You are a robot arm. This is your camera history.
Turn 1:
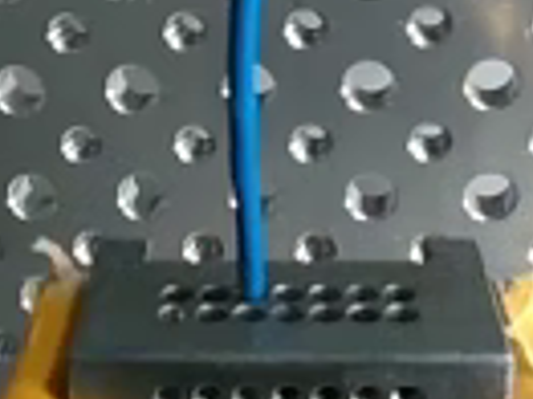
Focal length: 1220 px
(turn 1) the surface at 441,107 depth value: 0.202 metres
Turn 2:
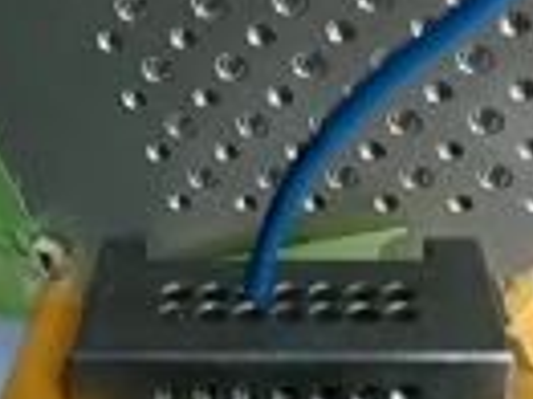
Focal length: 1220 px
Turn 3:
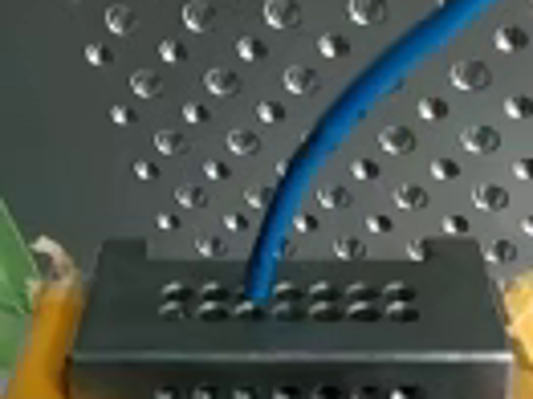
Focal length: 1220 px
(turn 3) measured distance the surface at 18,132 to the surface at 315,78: 0.089 metres
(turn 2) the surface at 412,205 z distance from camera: 0.336 metres
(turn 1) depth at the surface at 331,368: 0.111 metres
